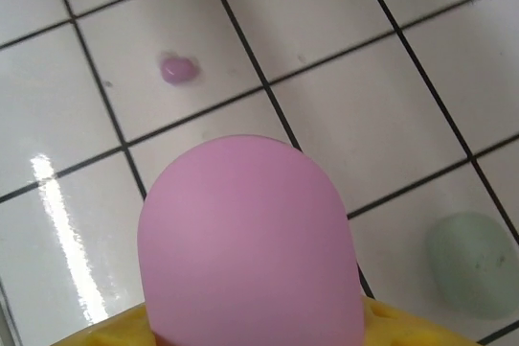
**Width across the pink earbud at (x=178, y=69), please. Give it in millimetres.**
23 mm.

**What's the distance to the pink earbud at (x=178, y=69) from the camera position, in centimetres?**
24.4 cm.

